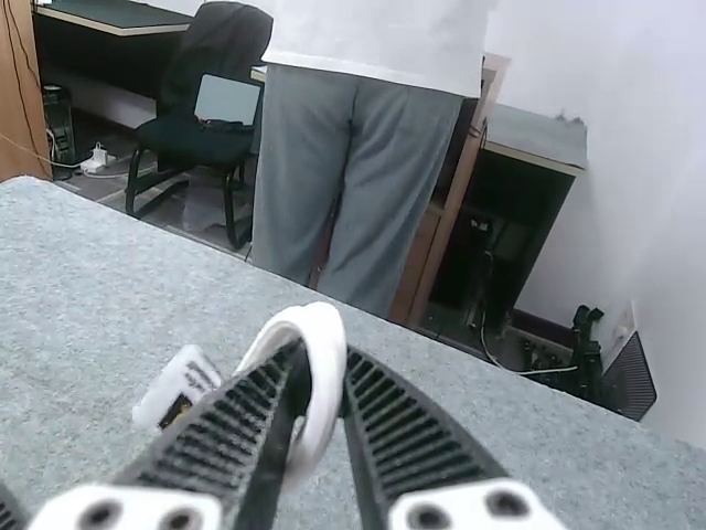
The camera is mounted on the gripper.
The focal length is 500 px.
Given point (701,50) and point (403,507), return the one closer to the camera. point (403,507)
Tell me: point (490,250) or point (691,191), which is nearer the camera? point (691,191)
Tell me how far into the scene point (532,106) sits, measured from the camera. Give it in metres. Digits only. 1.52
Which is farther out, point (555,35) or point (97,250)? point (555,35)
